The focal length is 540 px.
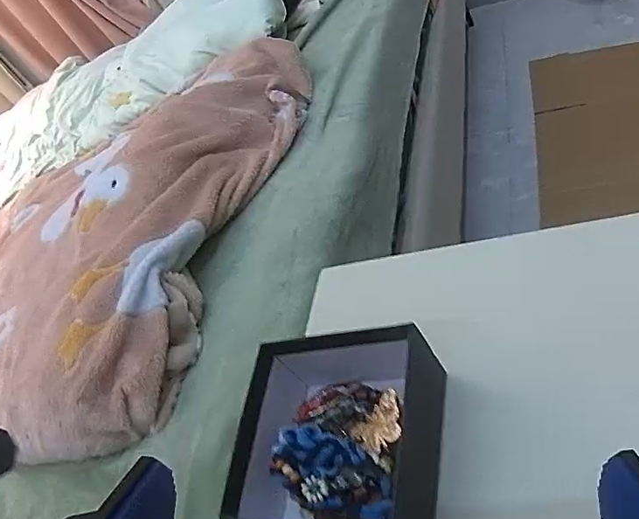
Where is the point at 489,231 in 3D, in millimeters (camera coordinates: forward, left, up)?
(999, -324, 57)

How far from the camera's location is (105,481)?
0.432 m

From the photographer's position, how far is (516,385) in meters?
0.297

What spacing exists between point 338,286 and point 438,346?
111 mm

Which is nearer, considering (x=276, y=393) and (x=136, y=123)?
(x=276, y=393)

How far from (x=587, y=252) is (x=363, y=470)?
7.99 inches

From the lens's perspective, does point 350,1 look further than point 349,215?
Yes

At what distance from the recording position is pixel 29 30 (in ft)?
6.422

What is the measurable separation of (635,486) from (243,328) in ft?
1.321

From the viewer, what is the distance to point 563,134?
3.469ft

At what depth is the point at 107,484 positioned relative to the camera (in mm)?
430

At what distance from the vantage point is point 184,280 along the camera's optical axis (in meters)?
0.500

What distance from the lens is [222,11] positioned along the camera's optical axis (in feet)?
2.906

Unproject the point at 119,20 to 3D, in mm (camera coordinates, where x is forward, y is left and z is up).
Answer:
(1860, 801, 937)

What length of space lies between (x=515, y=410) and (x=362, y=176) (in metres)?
0.349

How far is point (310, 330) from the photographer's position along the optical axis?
1.358 ft

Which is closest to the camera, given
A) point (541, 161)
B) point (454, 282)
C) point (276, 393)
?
point (276, 393)

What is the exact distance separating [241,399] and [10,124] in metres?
1.479

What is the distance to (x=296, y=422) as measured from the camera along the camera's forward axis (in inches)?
12.84

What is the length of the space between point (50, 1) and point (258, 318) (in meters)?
2.049

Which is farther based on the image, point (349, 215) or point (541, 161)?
point (541, 161)

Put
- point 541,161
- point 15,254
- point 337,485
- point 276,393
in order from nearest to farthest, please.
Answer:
1. point 337,485
2. point 276,393
3. point 15,254
4. point 541,161

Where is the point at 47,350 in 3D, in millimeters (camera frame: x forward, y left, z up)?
(463, 262, -81)
